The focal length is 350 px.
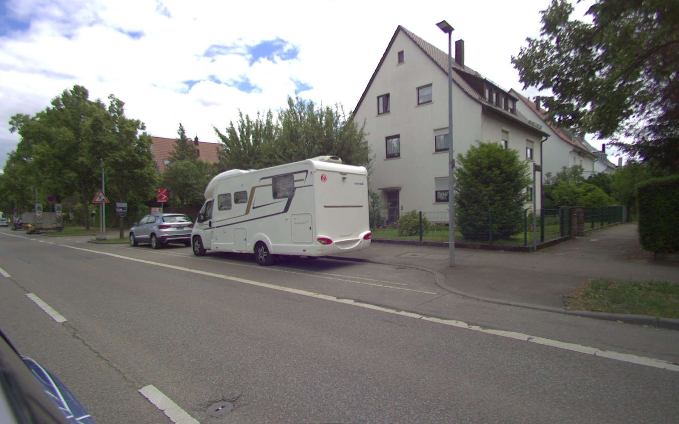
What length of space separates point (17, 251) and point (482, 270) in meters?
20.4

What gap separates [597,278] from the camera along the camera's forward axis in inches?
262

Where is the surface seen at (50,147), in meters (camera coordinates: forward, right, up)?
(30.12, -24.19, 5.26)

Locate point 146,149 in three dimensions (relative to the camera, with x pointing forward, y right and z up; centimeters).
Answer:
(2092, -1110, 352)

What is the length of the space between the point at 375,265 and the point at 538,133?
2022 cm

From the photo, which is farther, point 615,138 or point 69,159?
point 69,159

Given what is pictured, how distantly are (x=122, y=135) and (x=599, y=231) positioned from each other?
2567 cm

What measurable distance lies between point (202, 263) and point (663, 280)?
36.3 ft

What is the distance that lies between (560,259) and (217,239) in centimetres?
1008

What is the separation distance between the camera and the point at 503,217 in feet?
38.0

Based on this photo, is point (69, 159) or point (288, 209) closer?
point (288, 209)

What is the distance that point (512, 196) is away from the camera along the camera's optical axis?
11706 millimetres

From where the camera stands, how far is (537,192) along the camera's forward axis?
10396 mm

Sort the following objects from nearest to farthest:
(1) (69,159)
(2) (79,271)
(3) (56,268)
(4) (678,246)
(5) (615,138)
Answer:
(4) (678,246) → (2) (79,271) → (3) (56,268) → (5) (615,138) → (1) (69,159)

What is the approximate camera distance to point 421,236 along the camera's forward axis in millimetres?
12863

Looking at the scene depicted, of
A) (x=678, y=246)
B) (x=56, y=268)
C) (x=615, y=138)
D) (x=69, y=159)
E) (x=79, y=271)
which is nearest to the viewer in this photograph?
(x=678, y=246)

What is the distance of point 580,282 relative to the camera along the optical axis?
21.7 feet

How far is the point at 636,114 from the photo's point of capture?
6204mm

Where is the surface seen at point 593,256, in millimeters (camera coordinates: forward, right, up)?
(9326, 6857, -1167)

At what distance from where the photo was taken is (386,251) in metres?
12.0

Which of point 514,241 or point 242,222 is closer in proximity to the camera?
point 242,222

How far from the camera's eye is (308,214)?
8896mm

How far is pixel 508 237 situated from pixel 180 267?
10824mm
